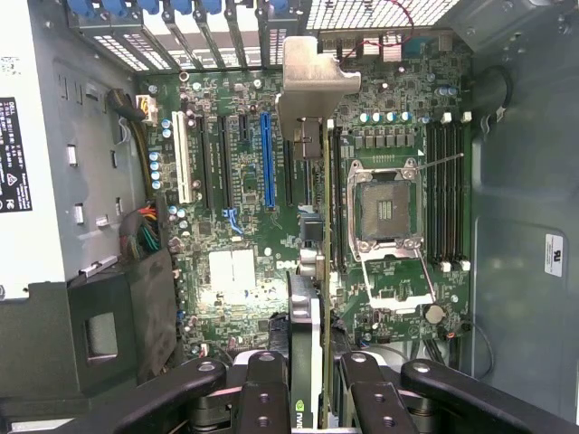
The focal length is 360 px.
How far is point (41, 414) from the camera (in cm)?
23.0
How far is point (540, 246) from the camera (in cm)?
27.3
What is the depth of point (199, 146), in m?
0.344
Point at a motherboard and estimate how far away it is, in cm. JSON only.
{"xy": [232, 181], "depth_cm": 35.2}
